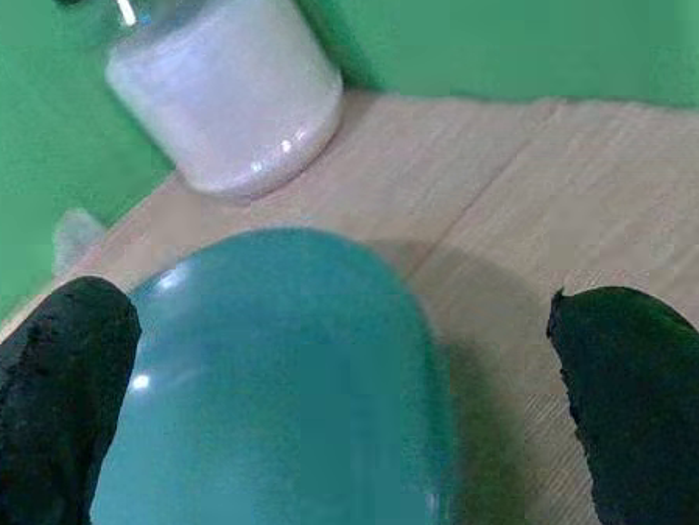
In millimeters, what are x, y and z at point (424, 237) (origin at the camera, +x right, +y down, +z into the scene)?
(28, -9, 241)

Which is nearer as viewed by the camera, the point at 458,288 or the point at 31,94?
the point at 458,288

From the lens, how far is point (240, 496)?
18.5 centimetres

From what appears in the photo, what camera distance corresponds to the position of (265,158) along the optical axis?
31.9cm

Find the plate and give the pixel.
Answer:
(287,440)

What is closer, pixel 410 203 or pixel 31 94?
pixel 410 203

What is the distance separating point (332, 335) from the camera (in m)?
0.200

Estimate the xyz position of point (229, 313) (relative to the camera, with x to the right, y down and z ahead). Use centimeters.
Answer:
(-4.4, 1.9, 23.2)

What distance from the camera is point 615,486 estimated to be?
86 mm

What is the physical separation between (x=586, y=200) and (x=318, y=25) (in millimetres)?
183

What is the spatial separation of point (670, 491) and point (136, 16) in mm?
269

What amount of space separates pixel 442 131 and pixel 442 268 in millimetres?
84

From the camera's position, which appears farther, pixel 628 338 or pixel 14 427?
pixel 628 338

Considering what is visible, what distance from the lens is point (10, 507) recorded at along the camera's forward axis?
0.197ft

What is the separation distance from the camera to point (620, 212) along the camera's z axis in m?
0.199

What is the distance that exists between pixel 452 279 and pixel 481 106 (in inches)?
3.86

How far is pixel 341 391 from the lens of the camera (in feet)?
0.610

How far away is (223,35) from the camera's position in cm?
29.0
